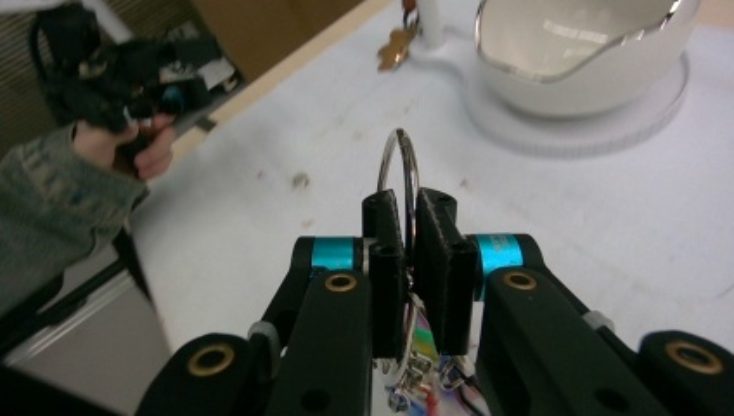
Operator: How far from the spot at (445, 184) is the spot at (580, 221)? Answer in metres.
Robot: About 0.101 metres
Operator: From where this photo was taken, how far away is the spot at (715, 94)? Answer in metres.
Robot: About 0.277 metres
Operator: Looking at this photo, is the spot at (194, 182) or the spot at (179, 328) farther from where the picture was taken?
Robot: The spot at (194, 182)
